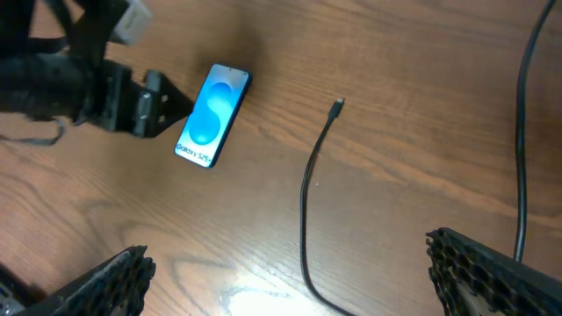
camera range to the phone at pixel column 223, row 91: 429mm.
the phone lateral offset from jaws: Left by 85mm.
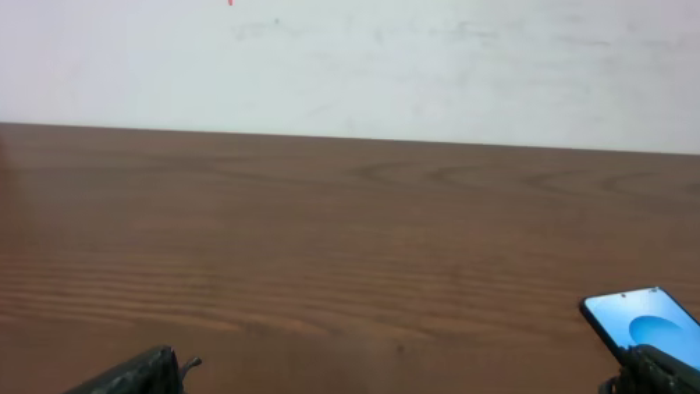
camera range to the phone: 332mm.
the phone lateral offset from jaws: Right by 177mm.
